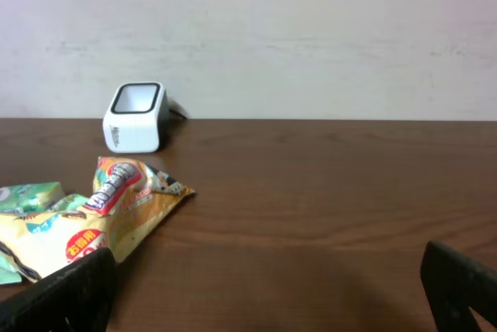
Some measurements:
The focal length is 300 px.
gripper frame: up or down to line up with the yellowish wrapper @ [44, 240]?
down
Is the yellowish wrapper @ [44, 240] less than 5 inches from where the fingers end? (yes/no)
no
